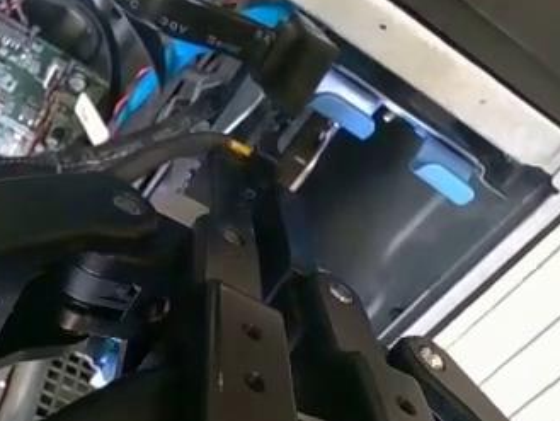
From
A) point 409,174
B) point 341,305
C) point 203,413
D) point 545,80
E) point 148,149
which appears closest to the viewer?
point 203,413

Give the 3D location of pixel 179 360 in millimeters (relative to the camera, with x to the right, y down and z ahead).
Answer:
(-14, 21, 92)

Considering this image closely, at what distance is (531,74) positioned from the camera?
14.3 cm

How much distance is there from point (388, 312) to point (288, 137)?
0.064 meters

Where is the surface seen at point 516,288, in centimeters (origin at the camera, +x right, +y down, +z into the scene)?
(13.4, 4.5, 39.5)

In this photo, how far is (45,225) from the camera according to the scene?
9.4 cm

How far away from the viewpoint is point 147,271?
111 mm

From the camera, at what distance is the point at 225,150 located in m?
0.158

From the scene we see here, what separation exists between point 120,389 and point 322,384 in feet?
0.115

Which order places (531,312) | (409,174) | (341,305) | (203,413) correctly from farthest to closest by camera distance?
(531,312) → (409,174) → (341,305) → (203,413)

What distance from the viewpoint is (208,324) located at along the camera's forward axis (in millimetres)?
91

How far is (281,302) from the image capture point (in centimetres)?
12.7

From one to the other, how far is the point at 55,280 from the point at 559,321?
368 mm

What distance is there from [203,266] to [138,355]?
2.0cm

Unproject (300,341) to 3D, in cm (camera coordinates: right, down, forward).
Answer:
(0.3, 2.3, 11.7)

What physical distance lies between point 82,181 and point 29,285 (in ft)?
0.065

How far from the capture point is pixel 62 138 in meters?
0.302

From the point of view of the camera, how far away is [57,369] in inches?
10.28

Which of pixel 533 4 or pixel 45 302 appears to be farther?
pixel 533 4

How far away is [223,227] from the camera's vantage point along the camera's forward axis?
0.124 metres

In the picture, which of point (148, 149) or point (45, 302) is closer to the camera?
point (45, 302)

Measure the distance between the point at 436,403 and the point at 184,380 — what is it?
0.047 meters
